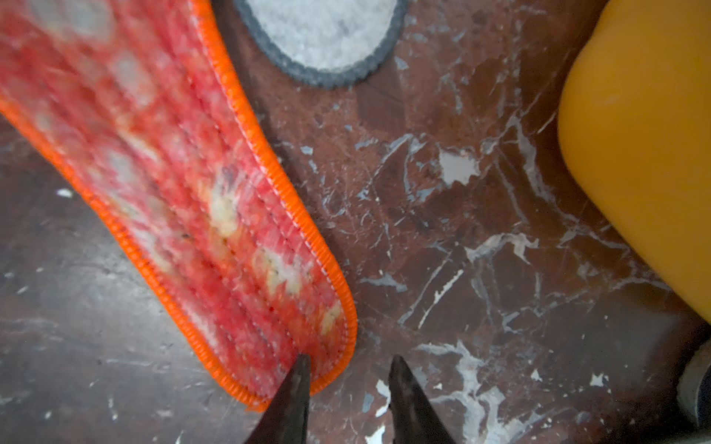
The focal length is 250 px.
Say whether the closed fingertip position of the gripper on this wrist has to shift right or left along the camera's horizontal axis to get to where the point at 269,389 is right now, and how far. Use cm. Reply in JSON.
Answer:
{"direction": "left", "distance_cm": 2.9}

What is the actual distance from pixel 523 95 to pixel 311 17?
97 mm

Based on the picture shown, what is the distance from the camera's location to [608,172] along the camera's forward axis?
96mm

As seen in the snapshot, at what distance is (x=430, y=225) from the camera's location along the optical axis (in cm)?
11.0

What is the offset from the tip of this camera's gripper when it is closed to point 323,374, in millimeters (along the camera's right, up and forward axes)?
(-10, -5, 3)

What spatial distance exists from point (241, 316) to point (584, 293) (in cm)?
17.7

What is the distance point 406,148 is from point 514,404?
142mm

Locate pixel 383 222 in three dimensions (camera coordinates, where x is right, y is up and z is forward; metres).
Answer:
(0.015, 0.000, 0.105)

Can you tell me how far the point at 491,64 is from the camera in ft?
0.353

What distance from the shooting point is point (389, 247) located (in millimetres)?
107

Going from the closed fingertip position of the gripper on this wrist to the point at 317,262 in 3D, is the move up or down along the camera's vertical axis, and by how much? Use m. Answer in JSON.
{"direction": "up", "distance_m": 0.037}

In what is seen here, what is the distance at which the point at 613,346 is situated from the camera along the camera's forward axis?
0.150m

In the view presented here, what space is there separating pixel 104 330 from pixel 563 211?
0.202 metres

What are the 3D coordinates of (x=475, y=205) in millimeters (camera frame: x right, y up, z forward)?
(59, 8, 115)

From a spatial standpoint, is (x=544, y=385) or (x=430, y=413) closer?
(x=430, y=413)

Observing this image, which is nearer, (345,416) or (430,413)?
(430,413)

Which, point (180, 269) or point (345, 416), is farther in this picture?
point (345, 416)

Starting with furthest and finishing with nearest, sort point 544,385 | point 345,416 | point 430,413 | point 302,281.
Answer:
point 544,385
point 345,416
point 302,281
point 430,413

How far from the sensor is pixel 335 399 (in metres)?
0.109

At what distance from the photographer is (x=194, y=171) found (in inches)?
3.07

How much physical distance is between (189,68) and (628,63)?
0.460ft

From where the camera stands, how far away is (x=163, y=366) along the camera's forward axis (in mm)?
91

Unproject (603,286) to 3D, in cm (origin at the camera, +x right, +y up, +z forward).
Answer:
(14.6, -3.3, 14.2)

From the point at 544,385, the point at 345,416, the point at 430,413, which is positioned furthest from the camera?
the point at 544,385

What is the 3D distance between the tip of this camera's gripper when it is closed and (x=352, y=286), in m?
0.028

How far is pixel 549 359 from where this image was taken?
138 millimetres

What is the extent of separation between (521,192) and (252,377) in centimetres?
13.8
